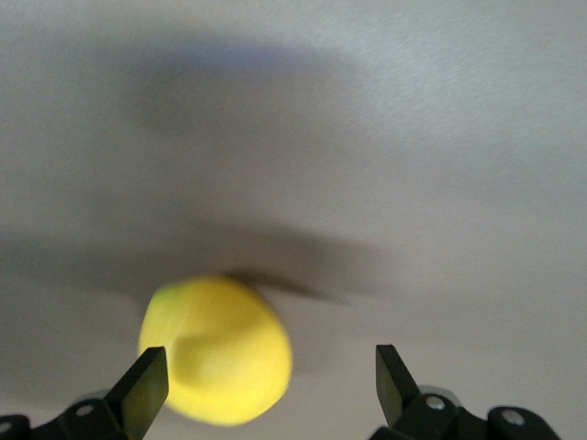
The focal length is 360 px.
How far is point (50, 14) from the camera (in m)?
0.14
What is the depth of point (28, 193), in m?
0.18
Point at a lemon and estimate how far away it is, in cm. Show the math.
Location: (225, 341)
Edge pixels: (181, 282), (253, 418)
Apparent size = sqrt((253 - 181)^2 + (418 - 282)^2) = 154 px
Actual size ≈ 7.6 cm
Depth = focal length * actual size / apparent size = 360 * 7.6 / 154 = 17.8 cm
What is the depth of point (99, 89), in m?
0.16
